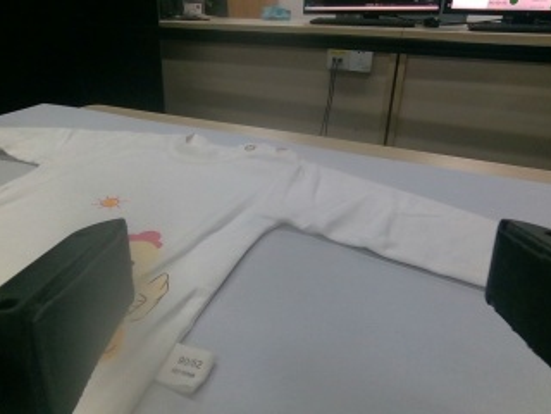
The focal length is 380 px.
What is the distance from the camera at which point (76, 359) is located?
0.065 meters

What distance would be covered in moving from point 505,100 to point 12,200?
148.0 centimetres

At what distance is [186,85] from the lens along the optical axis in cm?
172.8

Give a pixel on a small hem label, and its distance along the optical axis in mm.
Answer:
(188,366), 184 mm

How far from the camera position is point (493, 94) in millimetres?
1318

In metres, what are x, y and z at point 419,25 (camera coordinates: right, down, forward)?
(0.552, -0.698, 1.427)

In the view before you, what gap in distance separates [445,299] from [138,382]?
0.178 m

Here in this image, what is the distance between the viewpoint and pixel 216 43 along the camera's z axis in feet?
5.211

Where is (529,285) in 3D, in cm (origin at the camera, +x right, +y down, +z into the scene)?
(5.3, 1.6, 7.7)

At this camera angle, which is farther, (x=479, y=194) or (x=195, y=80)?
(x=195, y=80)

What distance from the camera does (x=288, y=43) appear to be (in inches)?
58.15

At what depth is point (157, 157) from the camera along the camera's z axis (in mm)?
418

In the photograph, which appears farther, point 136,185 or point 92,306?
point 136,185

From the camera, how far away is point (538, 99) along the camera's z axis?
1.269 meters

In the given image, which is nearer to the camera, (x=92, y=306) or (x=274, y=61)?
(x=92, y=306)

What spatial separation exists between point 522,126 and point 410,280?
1.380 m

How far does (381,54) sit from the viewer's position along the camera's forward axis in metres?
1.385

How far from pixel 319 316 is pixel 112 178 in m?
0.260
